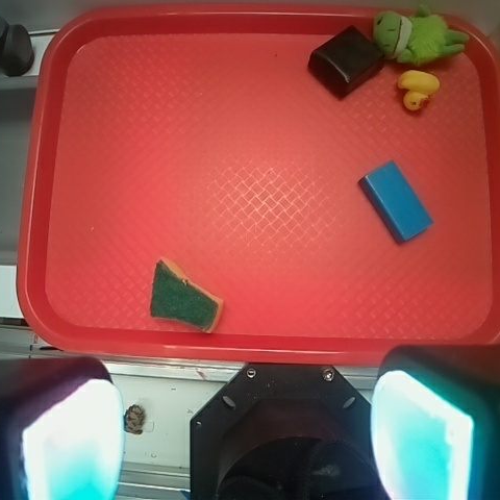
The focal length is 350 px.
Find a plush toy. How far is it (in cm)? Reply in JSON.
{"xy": [417, 34], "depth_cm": 27.0}
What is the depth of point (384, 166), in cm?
27.7
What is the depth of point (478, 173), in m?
0.29
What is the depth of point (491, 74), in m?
0.28
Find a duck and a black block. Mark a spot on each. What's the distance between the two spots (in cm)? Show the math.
Duck: pixel (419, 90), depth ≈ 27.3 cm
Black block: pixel (347, 59), depth ≈ 27.8 cm
Gap in the image plane ≈ 6.4 cm
Depth gap = 27.8 - 27.3 = 0.5 cm
Straight-line distance = √(gap in the image plane² + depth gap²) = √(6.4² + 0.5²) = 6.4 cm
